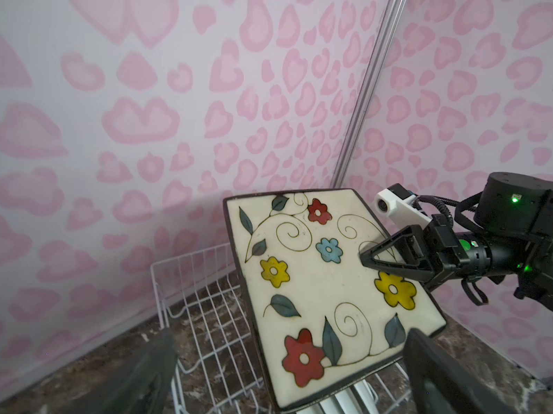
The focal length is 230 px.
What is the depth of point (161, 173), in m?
0.401
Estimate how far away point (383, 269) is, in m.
0.286
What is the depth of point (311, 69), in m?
0.535
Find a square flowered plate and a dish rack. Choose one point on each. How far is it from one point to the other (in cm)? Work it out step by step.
Square flowered plate: at (334, 313), depth ≈ 23.9 cm
Dish rack: at (216, 382), depth ≈ 42.5 cm
Gap across the image ≈ 26.6 cm
Depth gap = 42.5 − 23.9 = 18.6 cm
Total distance = √(gap across the image² + depth gap²) = √(26.6² + 18.6²) = 32.5 cm
